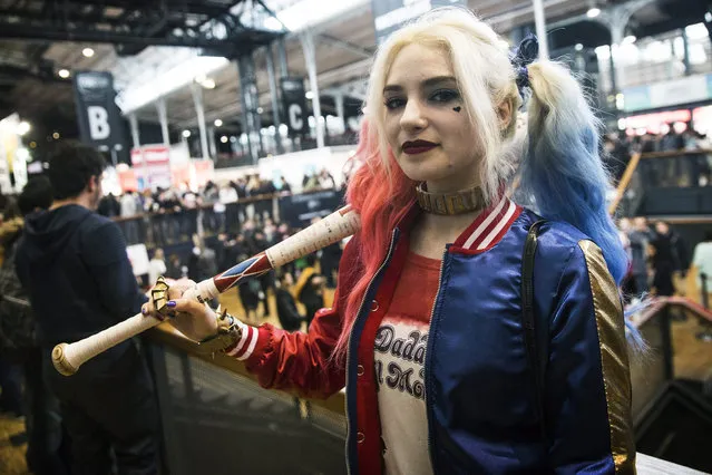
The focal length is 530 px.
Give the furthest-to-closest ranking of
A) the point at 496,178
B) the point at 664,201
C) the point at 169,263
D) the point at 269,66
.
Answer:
the point at 269,66 → the point at 664,201 → the point at 169,263 → the point at 496,178

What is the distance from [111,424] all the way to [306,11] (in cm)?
1185

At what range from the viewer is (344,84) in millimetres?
24516

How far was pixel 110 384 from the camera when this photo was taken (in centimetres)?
203

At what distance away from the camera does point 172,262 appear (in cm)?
686

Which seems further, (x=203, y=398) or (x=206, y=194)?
(x=206, y=194)

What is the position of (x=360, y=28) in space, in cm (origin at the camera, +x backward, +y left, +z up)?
(-1541, -13, 603)

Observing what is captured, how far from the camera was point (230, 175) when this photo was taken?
19.9m

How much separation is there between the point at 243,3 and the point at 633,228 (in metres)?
9.68

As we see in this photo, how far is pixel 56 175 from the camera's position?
2.08 m

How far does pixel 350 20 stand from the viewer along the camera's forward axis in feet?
47.3

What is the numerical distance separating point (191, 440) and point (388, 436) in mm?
1305

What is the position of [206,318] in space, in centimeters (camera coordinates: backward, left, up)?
(-117, 33, -18)

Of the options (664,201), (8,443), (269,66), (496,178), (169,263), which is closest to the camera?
(496,178)

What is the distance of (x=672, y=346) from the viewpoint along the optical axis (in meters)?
4.32

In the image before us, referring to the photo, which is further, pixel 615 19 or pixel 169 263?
pixel 615 19

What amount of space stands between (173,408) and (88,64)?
20.6 m

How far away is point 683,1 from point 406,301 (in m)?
15.1

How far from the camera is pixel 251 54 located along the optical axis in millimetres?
13430

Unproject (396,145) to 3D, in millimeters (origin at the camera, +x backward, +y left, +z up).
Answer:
(-1063, -80, 183)

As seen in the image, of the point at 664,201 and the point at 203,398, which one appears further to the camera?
the point at 664,201

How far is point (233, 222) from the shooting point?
8.23 meters

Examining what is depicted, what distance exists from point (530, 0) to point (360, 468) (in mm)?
5951
